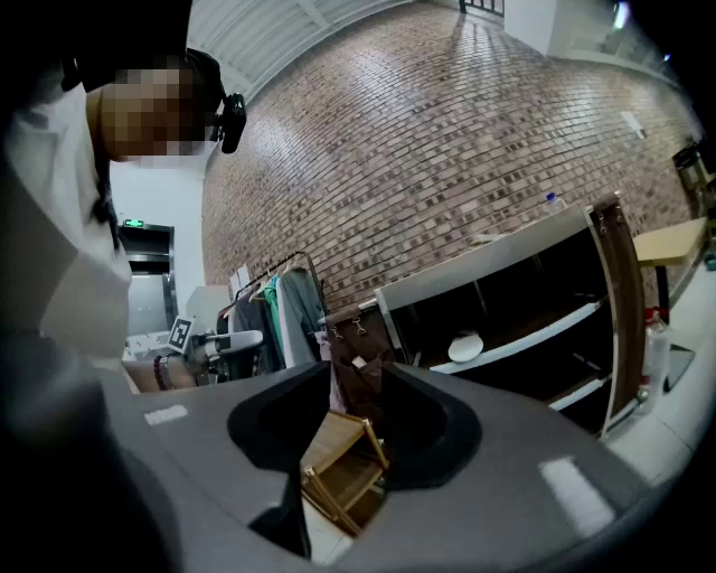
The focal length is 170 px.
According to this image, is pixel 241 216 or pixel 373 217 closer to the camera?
pixel 373 217

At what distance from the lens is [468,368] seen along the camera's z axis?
42.0 centimetres

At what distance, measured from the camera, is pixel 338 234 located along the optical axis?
1166 millimetres

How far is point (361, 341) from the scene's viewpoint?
587 mm

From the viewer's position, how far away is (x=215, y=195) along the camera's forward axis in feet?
7.268

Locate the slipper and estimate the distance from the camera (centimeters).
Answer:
[465,347], 47.7 centimeters

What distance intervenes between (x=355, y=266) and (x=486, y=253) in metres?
0.814

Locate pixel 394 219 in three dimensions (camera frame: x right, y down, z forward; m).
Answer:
(0.225, -0.385, 0.994)

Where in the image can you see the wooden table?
[340,447]

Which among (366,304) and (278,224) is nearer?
(366,304)

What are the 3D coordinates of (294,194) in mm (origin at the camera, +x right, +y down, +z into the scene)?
(-556, -780, 1347)

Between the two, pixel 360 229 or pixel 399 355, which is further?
pixel 360 229

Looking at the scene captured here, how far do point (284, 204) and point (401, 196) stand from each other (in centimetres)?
104.9

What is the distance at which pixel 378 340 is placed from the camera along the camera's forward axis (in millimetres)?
561

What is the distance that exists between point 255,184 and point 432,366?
2.306 meters

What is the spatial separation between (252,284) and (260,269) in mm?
335

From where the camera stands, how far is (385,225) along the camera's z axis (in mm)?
1020

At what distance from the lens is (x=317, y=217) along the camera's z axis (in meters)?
1.243

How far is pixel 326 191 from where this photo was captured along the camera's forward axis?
1.201 meters
